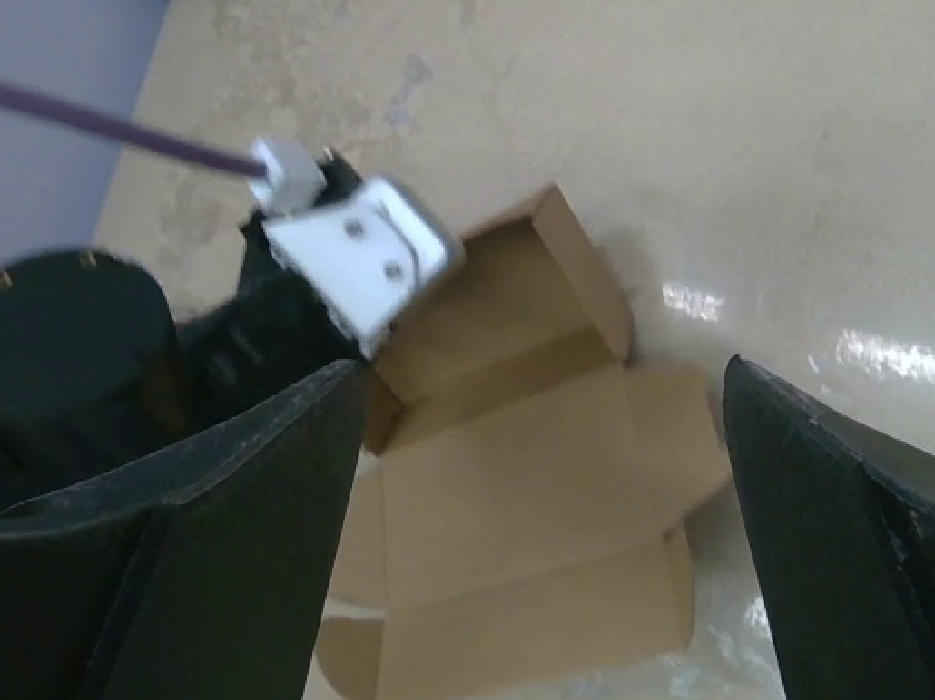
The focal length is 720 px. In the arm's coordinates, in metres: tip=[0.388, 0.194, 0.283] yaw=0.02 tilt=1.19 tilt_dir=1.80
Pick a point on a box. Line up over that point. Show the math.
Box: pixel (532, 472)
Where the gripper would land: (780, 432)
Offset right in the image ≈ -0.124 m
Offset up in the image ≈ -0.020 m
Image right, in the arm's axes = (cos(yaw), sin(yaw)) = (cos(0.02), sin(0.02)) = (1.000, 0.020)
Image up, in the arm's axes = (-sin(yaw), cos(yaw)) = (-0.020, 1.000)
Move = offset right * image right + offset up * image up = -0.124 * (1.000, 0.020) + (-0.020) * (-0.020, 1.000) = (-0.124, -0.022) m
Goal = tip + move = (0.388, 0.194) + (-0.124, -0.022) = (0.264, 0.172) m
Length of the move = sqrt((-0.124)^2 + (-0.022)^2) = 0.126 m
Lined up to begin with (within 0.02 m)? 0.126 >= 0.02, so no
